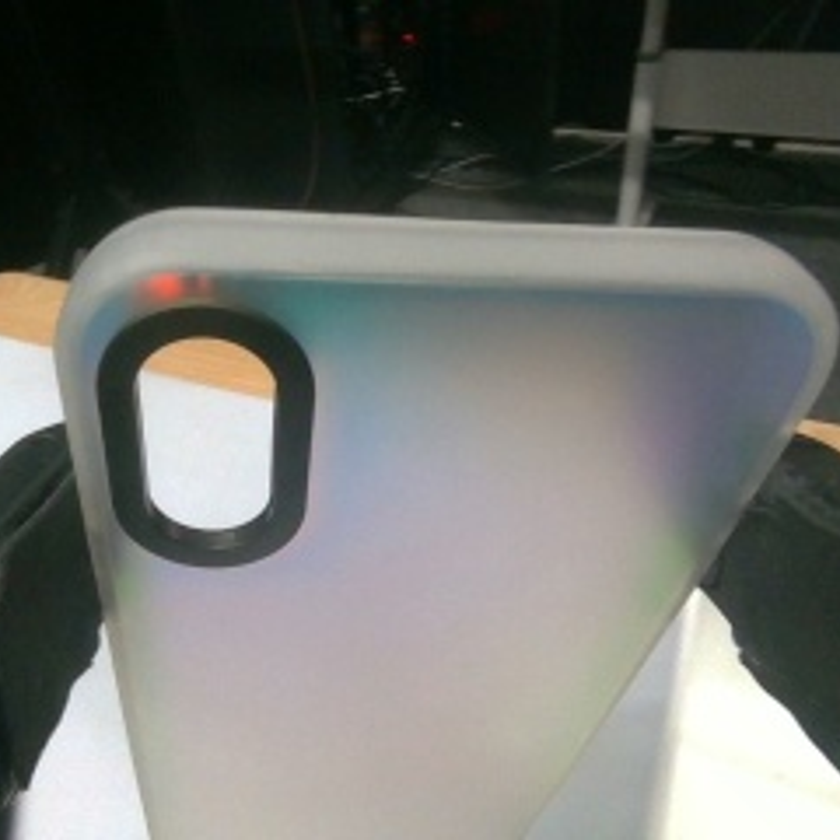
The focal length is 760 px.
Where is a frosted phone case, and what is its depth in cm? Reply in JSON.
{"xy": [432, 540], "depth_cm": 7.6}
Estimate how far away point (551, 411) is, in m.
0.067
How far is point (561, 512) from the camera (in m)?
0.075
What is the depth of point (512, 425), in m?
0.068
